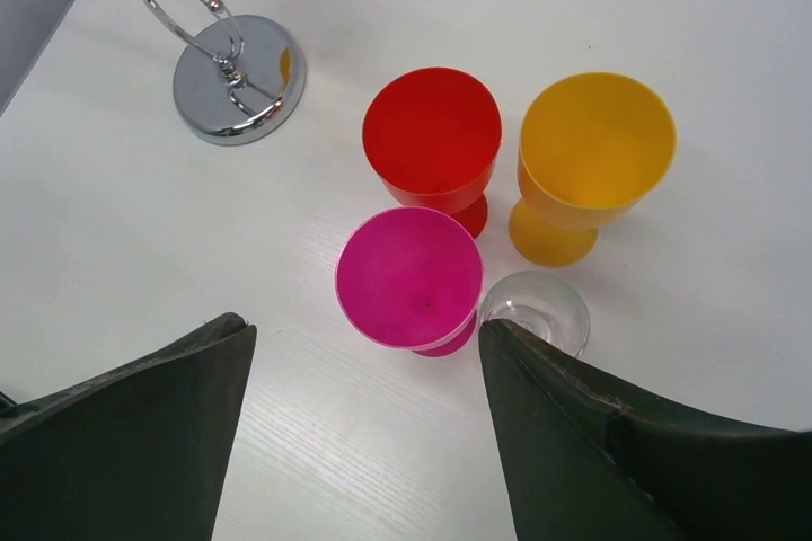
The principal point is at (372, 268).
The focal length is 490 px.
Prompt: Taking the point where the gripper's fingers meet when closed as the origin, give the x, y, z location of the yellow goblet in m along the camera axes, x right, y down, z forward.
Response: (0.149, -0.106, 0.168)

